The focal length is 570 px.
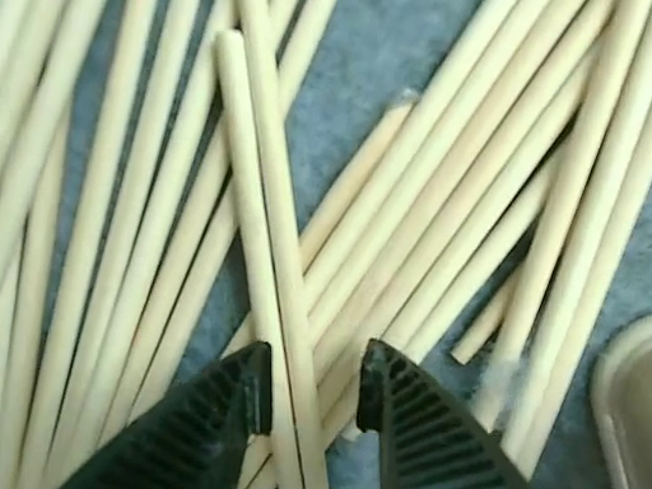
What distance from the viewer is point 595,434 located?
14.3 centimetres

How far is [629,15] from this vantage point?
122 mm

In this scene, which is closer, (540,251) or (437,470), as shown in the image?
(437,470)

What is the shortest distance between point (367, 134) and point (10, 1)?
7.9cm

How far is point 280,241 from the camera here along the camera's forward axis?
0.130 m

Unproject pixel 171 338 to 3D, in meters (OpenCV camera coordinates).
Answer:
(-0.036, 0.022, 0.131)

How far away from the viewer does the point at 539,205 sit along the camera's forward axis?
130mm

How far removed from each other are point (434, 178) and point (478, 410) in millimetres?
55

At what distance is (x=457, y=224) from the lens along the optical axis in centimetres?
13.0

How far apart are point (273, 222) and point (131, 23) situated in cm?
5.1

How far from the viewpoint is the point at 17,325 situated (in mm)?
131

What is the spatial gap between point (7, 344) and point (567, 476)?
139 millimetres

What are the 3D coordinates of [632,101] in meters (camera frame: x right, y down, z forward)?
(0.065, -0.030, 0.124)

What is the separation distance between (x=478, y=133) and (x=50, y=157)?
3.68 inches

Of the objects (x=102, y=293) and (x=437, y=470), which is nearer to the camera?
(x=437, y=470)

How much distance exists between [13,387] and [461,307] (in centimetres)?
10.7

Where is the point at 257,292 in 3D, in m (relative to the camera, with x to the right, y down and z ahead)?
(-0.016, 0.011, 0.131)

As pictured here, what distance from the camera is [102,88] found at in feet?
0.411

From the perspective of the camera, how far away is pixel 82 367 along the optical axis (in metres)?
0.133

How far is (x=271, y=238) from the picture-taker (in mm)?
132
